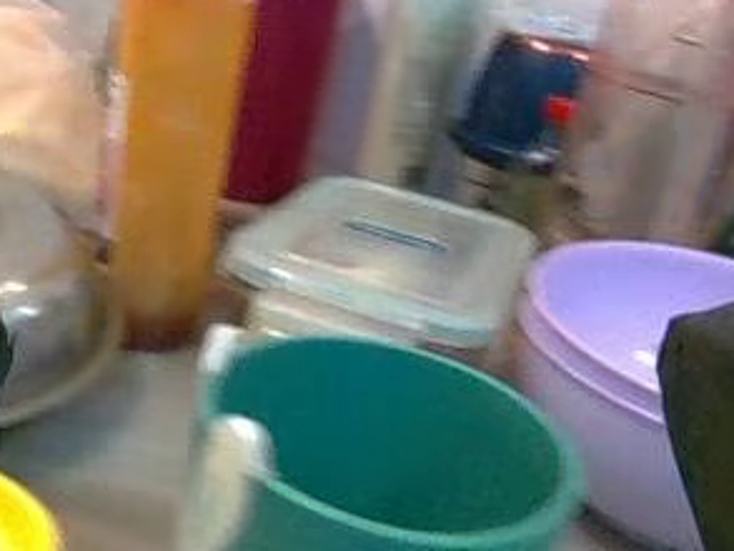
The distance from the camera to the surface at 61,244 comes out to 36.9 centimeters.
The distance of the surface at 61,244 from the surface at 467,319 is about 15.1 centimeters.
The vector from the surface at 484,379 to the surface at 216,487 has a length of 8.6 centimeters.
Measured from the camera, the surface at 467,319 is 37.1 centimeters away.
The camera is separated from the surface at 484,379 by 25.7 centimeters.
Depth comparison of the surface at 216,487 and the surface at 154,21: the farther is the surface at 154,21.
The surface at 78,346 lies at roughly 34.2 centimeters from the camera.
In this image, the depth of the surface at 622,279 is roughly 41.1 centimeters.
